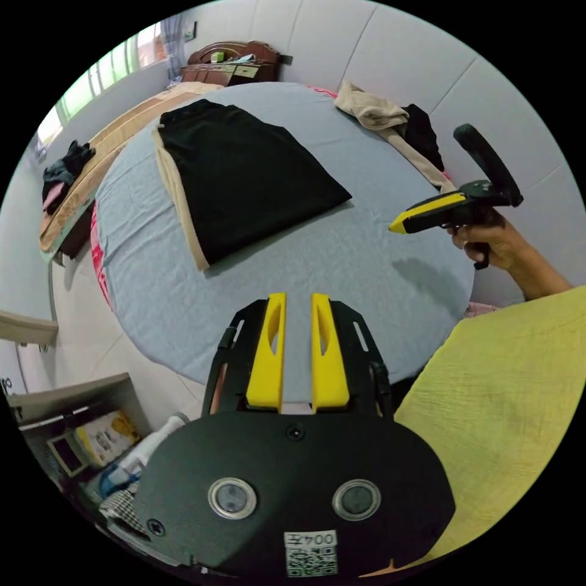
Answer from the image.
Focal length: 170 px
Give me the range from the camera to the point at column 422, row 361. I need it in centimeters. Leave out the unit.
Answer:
30
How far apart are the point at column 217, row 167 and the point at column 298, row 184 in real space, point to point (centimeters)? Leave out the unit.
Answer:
18
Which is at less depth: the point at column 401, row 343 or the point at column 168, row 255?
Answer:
point at column 168, row 255
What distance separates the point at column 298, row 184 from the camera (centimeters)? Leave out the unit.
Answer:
31
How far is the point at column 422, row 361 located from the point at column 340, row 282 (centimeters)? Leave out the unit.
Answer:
26
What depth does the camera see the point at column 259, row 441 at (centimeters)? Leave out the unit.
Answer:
4
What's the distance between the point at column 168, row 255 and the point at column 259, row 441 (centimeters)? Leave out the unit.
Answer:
33
